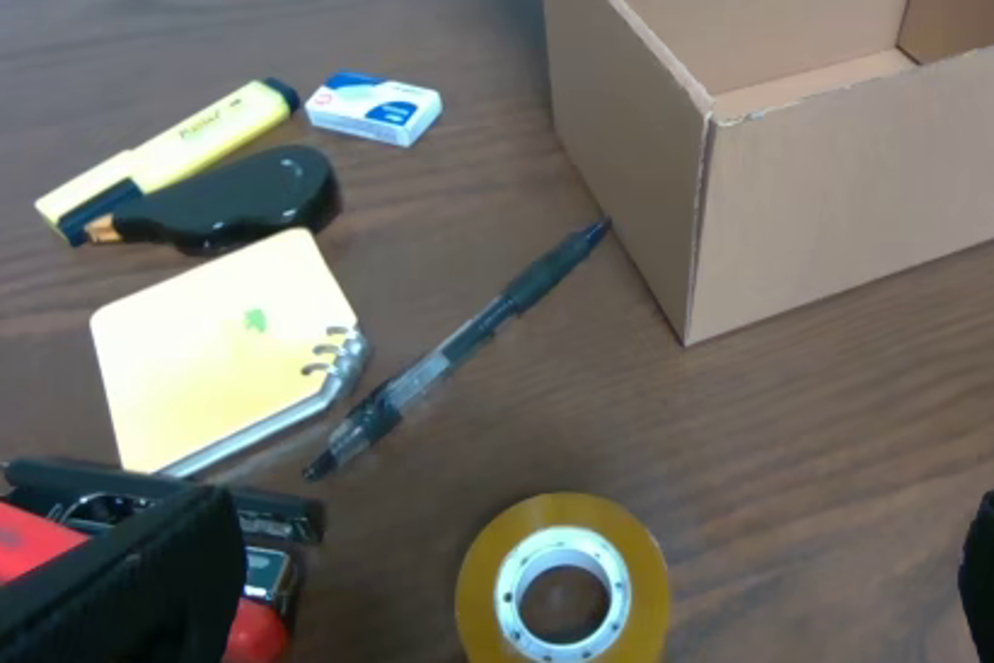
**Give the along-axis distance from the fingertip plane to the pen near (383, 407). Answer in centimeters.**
~13.5 cm

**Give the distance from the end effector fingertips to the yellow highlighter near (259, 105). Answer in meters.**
~0.323 m

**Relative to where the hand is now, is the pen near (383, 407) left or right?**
left

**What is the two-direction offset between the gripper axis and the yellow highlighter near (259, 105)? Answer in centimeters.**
left 15.5 cm and down 2.5 cm

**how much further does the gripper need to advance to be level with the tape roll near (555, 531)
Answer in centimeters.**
~8.8 cm

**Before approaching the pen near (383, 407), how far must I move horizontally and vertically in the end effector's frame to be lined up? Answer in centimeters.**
left 6.9 cm and down 8.5 cm

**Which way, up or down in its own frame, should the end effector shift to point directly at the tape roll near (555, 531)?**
down

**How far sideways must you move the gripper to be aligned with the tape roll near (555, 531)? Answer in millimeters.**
left 11 mm

